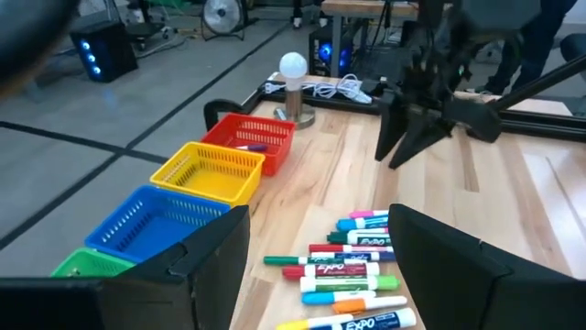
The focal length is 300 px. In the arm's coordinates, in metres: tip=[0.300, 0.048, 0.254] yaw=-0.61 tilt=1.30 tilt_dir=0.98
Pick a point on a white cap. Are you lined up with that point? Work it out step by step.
White cap: at (406, 314)
Where the gripper would land, going straight down: below the picture
Gap right in the picture ≈ 0.095 m
Gap up in the picture ≈ 0.092 m
Picture right, in the arm's axes = (cos(yaw), sin(yaw)) = (cos(-0.61), sin(-0.61)) = (0.820, -0.573)
Picture up, in the arm's axes = (-sin(yaw), cos(yaw)) = (0.573, 0.820)
Move = gap right × picture right + gap up × picture up = 0.095 × (0.820, -0.573) + 0.092 × (0.573, 0.820) = (0.131, 0.021) m
Target = tip + move = (0.300, 0.048) + (0.131, 0.021) = (0.431, 0.069) m
Distance to move = √(0.131² + 0.021²) = 0.133 m
Lined up (within 0.02 m)? 0.133 ≥ 0.02, so no
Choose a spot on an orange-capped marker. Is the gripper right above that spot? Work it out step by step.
Orange-capped marker: at (354, 306)
Where the gripper would land, going straight down: below the picture
Gap right in the picture ≈ 0.040 m
Gap up in the picture ≈ 0.106 m
Picture right, in the arm's axes = (cos(yaw), sin(yaw)) = (cos(-0.61), sin(-0.61)) = (0.820, -0.573)
Picture up, in the arm's axes = (-sin(yaw), cos(yaw)) = (0.573, 0.820)
Move = gap right × picture right + gap up × picture up = 0.040 × (0.820, -0.573) + 0.106 × (0.573, 0.820) = (0.094, 0.064) m
Target = tip + move = (0.300, 0.048) + (0.094, 0.064) = (0.394, 0.112) m
Distance to move = √(0.094² + 0.064²) = 0.114 m
Lined up (within 0.02 m)? 0.114 ≥ 0.02, so no
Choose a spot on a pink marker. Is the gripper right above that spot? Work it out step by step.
Pink marker: at (377, 212)
Where the gripper would land, going straight down: below the picture
Gap right in the picture ≈ 0.098 m
Gap up in the picture ≈ 0.250 m
Picture right, in the arm's axes = (cos(yaw), sin(yaw)) = (cos(-0.61), sin(-0.61)) = (0.820, -0.573)
Picture up, in the arm's axes = (-sin(yaw), cos(yaw)) = (0.573, 0.820)
Move = gap right × picture right + gap up × picture up = 0.098 × (0.820, -0.573) + 0.250 × (0.573, 0.820) = (0.224, 0.149) m
Target = tip + move = (0.300, 0.048) + (0.224, 0.149) = (0.524, 0.197) m
Distance to move = √(0.224² + 0.149²) = 0.269 m
Lined up (within 0.02 m)? 0.269 ≥ 0.02, so no
